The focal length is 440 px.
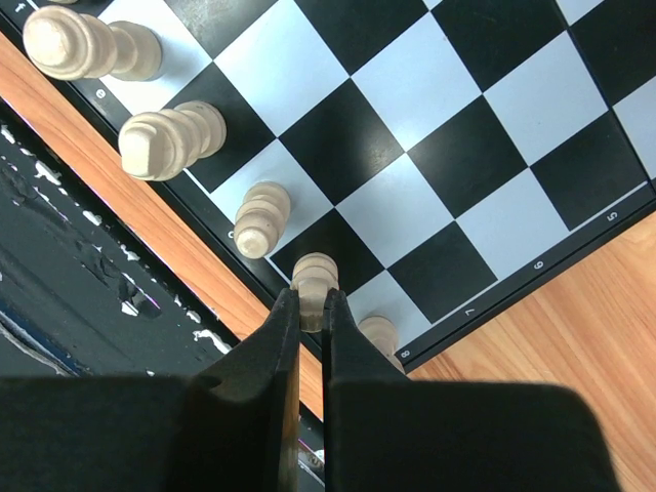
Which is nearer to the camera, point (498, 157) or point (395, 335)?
point (498, 157)

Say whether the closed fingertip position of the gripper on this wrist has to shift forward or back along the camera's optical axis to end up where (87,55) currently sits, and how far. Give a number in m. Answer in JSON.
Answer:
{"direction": "back", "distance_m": 0.049}

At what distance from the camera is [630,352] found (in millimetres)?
202

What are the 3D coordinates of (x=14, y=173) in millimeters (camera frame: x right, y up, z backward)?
(-122, 28, -172)

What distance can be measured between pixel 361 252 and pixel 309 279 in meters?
0.026

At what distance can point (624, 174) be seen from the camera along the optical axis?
0.156 meters

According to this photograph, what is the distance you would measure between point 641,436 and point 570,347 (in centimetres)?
7.2

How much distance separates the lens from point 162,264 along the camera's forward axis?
18.6 centimetres

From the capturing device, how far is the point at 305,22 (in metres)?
0.137

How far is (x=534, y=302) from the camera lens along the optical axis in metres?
0.193

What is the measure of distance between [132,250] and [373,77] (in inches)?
4.67

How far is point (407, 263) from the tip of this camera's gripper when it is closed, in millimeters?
40

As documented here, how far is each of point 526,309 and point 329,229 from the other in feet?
0.324

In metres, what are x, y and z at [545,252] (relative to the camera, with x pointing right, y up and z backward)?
(0.083, -0.003, -0.166)

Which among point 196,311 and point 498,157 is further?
point 196,311

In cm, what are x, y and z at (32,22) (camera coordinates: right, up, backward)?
(-6.4, 4.8, -9.5)

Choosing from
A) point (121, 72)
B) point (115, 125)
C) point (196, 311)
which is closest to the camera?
point (121, 72)

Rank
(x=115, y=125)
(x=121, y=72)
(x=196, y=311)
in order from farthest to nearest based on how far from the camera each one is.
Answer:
(x=196, y=311) > (x=115, y=125) > (x=121, y=72)

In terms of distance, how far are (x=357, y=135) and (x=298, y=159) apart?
0.071 ft

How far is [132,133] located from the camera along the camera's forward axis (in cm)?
9.8

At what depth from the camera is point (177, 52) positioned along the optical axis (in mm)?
140

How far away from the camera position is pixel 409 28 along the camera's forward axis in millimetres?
138

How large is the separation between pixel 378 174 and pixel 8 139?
0.139 metres

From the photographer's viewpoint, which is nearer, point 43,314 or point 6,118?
point 6,118

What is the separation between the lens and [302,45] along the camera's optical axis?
0.140m

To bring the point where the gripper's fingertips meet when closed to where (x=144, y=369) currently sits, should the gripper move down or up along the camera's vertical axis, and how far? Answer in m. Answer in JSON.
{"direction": "down", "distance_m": 0.038}

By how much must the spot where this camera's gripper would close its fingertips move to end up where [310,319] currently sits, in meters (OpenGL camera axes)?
(-0.001, 0.000, 0.035)
